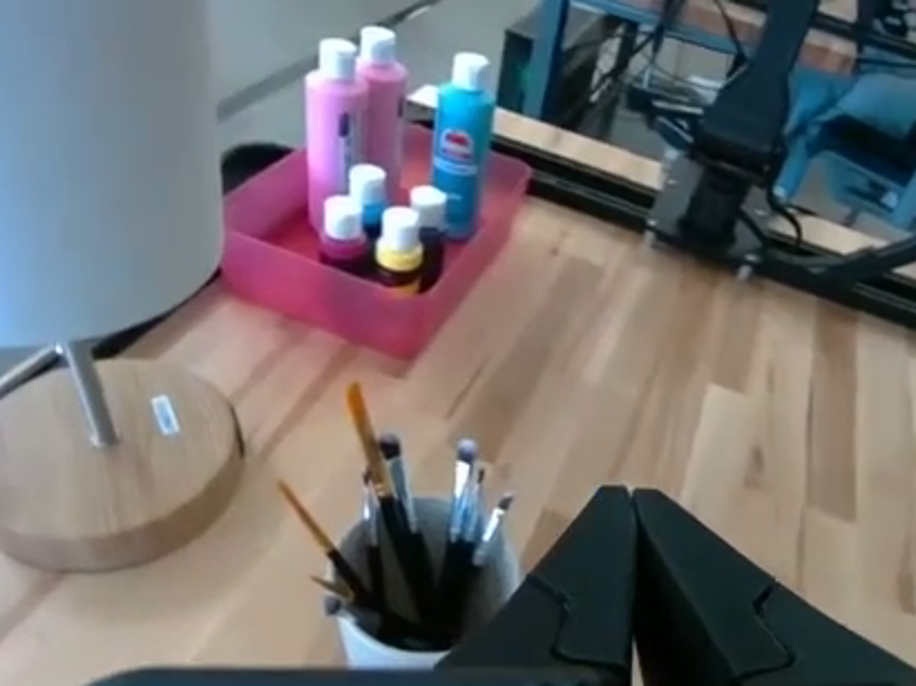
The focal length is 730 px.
the bottle seen at 465,103 aperture needed: 4.6 cm
the bottle seen at 465,103 span: 15.5 cm
